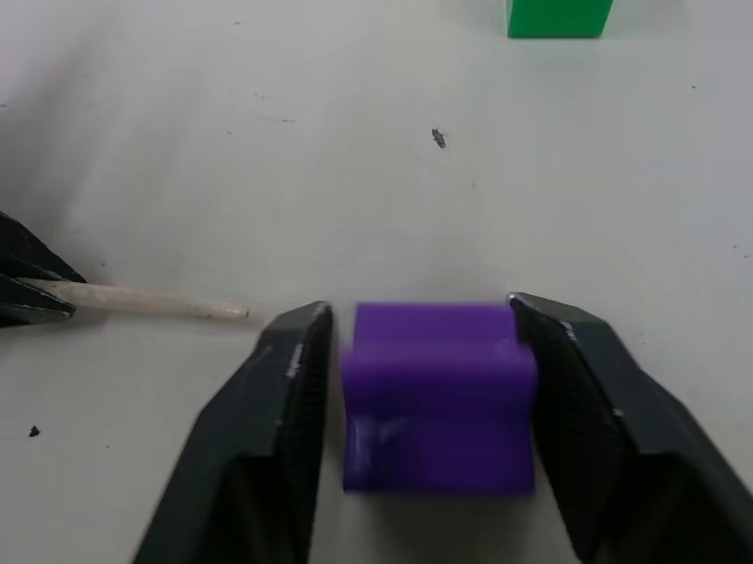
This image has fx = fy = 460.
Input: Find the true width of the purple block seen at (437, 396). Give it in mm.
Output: ~31 mm
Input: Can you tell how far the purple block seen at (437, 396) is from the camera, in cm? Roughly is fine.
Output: ~8 cm
